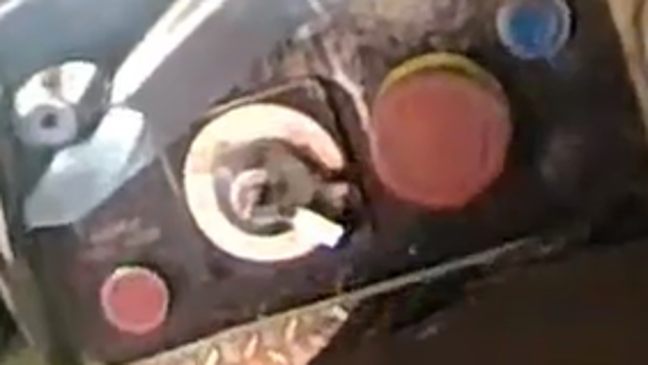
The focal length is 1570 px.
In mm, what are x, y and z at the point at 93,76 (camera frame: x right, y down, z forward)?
(-93, -43, 643)

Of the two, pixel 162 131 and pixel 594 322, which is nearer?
pixel 594 322

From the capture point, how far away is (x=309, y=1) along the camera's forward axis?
25.33 inches

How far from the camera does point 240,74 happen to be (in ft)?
2.142

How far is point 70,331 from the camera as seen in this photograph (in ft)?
2.282

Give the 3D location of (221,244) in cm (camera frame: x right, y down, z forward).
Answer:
(-4.3, 2.6, 66.3)

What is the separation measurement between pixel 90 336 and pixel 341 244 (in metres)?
0.122

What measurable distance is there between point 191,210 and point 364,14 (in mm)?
110

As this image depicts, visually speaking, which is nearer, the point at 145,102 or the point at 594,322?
the point at 594,322

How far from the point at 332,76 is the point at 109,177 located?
10.2cm

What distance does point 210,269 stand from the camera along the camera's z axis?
0.682m

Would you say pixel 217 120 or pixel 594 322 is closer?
pixel 594 322

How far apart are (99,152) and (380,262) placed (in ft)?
0.412

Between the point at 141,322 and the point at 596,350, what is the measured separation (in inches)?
14.00

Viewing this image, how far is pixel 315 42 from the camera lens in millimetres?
649

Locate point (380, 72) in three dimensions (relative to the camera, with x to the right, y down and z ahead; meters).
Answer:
(0.023, -0.046, 0.651)

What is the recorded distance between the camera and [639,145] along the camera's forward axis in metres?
0.643

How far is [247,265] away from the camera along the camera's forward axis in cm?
66.5

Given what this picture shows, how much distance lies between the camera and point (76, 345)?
2.285 feet

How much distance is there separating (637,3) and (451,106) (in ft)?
0.300

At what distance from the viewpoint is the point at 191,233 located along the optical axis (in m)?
0.671
